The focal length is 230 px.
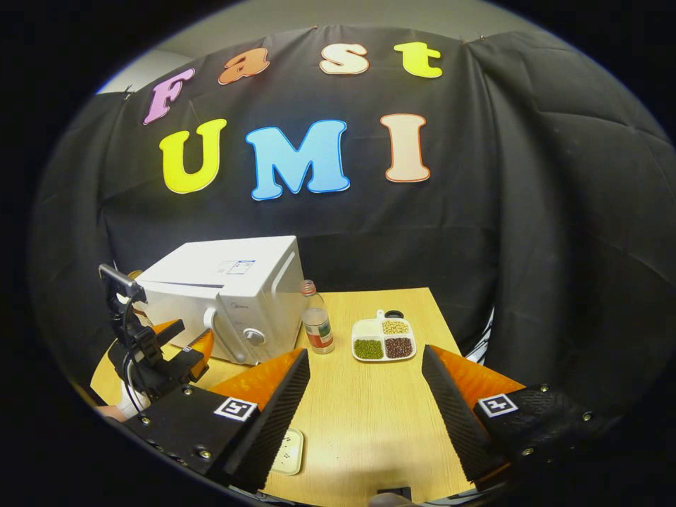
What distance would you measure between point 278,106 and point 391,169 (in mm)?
498

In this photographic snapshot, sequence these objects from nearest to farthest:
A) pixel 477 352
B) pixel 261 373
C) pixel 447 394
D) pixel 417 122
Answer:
pixel 447 394, pixel 261 373, pixel 417 122, pixel 477 352

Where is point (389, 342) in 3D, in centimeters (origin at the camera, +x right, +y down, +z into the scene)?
(12.5, 25.7, 52.1)

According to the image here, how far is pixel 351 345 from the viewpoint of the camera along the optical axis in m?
0.53

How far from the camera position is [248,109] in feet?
2.07

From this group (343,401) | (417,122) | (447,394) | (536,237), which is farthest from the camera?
(417,122)

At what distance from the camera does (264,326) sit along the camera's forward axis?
40.6 cm

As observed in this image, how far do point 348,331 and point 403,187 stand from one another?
22.29 inches

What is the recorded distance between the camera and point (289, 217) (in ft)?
2.57

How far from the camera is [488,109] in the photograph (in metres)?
0.52

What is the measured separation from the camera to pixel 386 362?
468 millimetres

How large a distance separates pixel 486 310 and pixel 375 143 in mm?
944

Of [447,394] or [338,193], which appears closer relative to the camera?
[447,394]

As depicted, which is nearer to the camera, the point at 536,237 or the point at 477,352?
the point at 536,237

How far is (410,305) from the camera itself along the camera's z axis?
68.2 centimetres

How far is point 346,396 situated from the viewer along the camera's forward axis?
391 mm

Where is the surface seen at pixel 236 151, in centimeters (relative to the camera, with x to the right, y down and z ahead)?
(-38.0, -41.8, 69.1)

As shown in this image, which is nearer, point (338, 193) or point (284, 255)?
point (284, 255)

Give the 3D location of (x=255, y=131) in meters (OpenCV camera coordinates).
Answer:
(-0.309, -0.496, 0.666)

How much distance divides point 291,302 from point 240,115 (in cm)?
77.3

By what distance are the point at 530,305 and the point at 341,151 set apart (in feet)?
2.77

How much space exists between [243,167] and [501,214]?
2.945 ft

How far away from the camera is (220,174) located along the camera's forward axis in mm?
717
